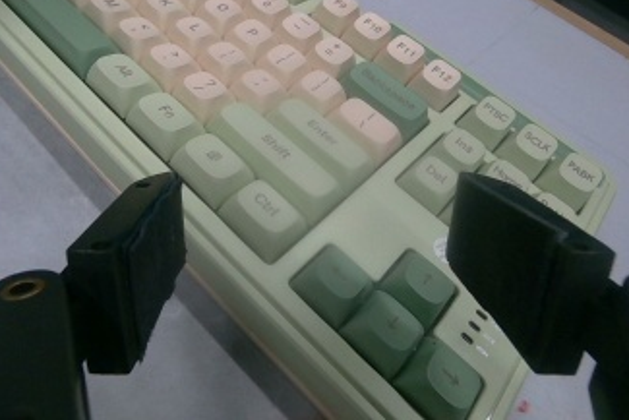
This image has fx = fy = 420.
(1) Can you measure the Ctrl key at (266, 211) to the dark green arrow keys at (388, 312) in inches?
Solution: 2
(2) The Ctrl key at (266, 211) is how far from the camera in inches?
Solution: 5
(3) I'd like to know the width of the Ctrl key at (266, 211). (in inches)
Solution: 1
